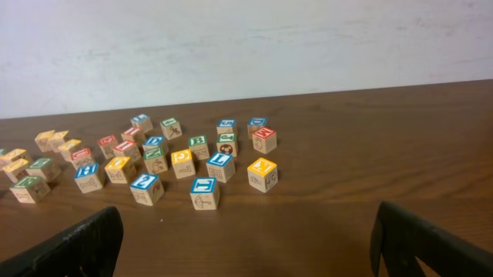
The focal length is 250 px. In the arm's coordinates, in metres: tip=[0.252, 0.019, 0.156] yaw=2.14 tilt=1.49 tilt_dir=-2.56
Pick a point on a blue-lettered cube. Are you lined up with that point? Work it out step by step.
Blue-lettered cube: at (221, 160)
Where the gripper would land if lowered straight down: below the image
Error right in the image ≈ -0.050 m
Error up in the image ≈ 0.232 m
Image right, in the arm's axes = (cos(yaw), sin(yaw)) = (cos(2.14), sin(2.14)) = (-0.539, 0.842)
Image up, in the arm's axes = (-sin(yaw), cos(yaw)) = (-0.842, -0.539)
Move = error right · image right + error up · image up = -0.050 · (-0.539, 0.842) + 0.232 · (-0.842, -0.539) = (-0.168, -0.167) m
Target = tip + move = (0.252, 0.019) + (-0.168, -0.167) = (0.084, -0.148) m
Distance to move = √((-0.168)² + (-0.167)²) = 0.237 m
Lined up (within 0.02 m)? 0.237 ≥ 0.02, so no
